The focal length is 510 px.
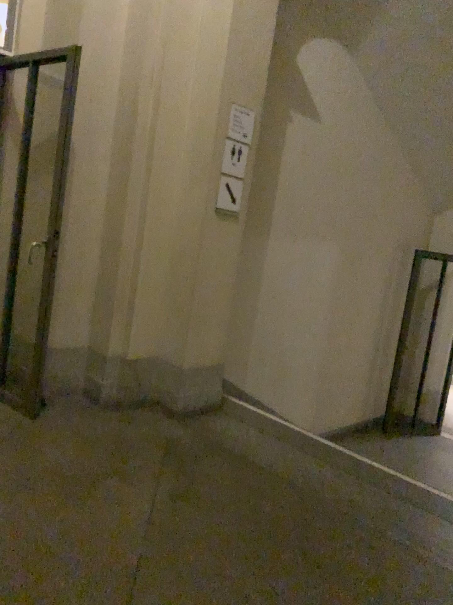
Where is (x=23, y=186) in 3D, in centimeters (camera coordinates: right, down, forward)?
(-131, -71, 329)

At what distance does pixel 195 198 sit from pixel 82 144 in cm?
79

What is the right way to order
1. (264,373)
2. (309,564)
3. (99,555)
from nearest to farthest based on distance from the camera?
(99,555), (309,564), (264,373)

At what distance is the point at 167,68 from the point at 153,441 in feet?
7.42

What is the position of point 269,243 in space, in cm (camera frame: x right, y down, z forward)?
(36, -44, 423)

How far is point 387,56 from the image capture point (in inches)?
178

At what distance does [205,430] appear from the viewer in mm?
3150

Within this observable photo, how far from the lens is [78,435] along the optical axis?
9.26ft

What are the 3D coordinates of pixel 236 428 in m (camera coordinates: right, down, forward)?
(0.07, 0.85, 3.27)

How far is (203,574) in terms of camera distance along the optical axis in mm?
1820

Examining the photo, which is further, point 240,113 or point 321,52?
point 321,52

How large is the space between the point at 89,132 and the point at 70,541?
2384 millimetres

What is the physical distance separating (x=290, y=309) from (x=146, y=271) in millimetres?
1697

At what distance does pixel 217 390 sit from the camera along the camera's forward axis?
3562mm

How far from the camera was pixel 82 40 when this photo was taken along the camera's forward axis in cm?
315

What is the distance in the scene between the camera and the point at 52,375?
328 cm

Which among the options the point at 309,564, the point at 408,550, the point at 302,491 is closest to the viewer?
the point at 309,564

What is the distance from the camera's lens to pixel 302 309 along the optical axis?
186 inches

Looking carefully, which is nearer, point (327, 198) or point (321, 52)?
point (321, 52)

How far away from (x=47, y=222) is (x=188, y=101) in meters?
1.17

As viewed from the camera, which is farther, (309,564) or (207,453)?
(207,453)

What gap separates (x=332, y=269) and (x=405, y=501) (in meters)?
2.64

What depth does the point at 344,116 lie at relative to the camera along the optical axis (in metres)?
4.66
